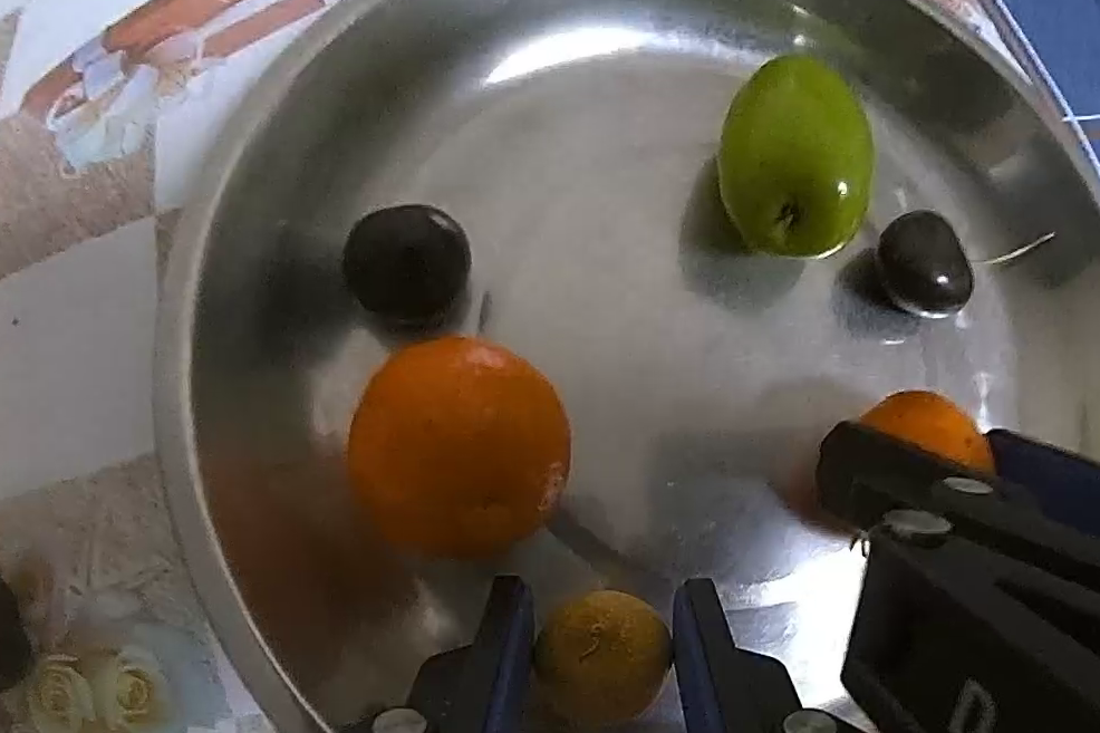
The span of the orange @ x=461, y=433 from edge to edge is 3.9 cm.
The green fruit @ x=795, y=142 and the orange @ x=461, y=433 are 9.2 cm apart.
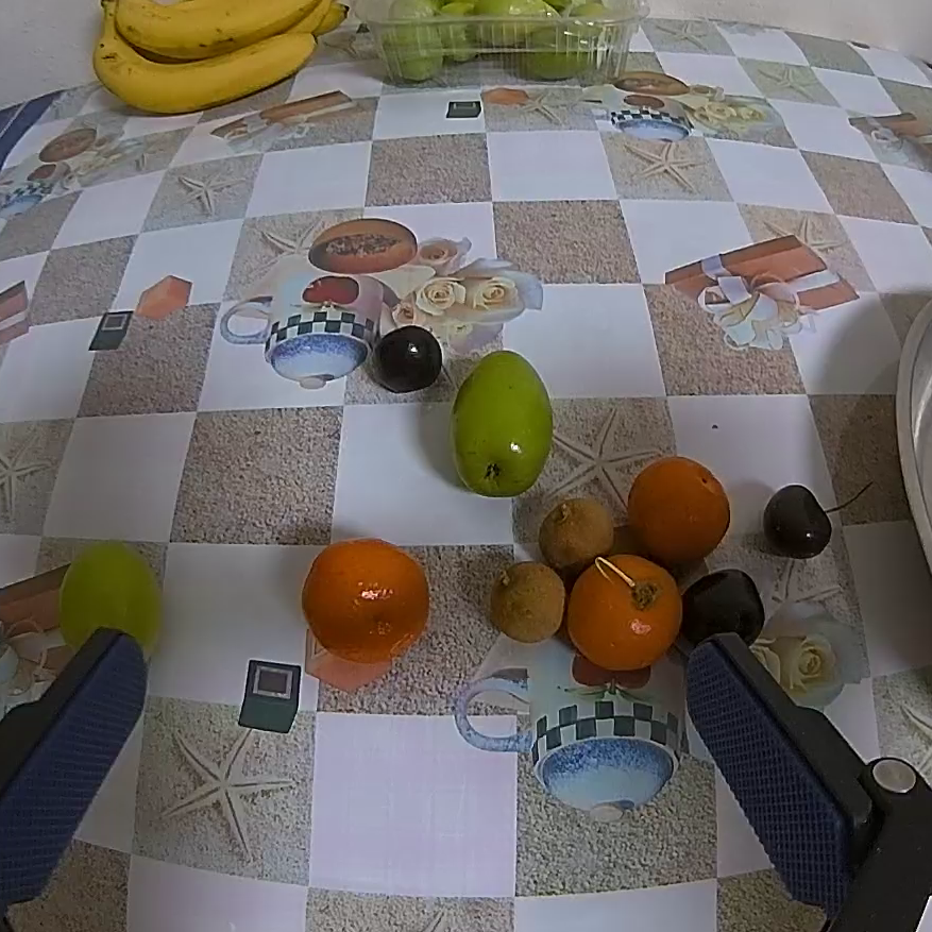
The span of the large green fruit @ x=502, y=410 from edge to edge is 3.4 cm.
The large green fruit @ x=502, y=410 and the orange @ x=366, y=588 are 7.6 cm apart.
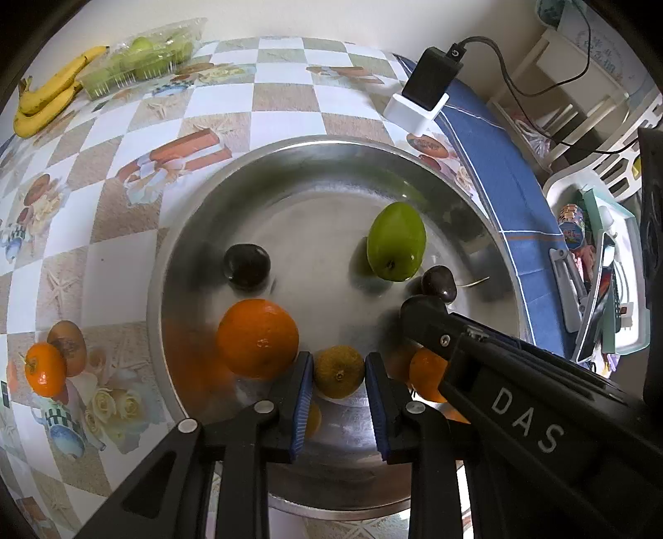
The span of the smooth oval green fruit @ x=397, y=236 from edge to edge is 3.5 cm.
The smooth oval green fruit @ x=397, y=236 and the small orange @ x=256, y=333 are 9.2 cm apart.
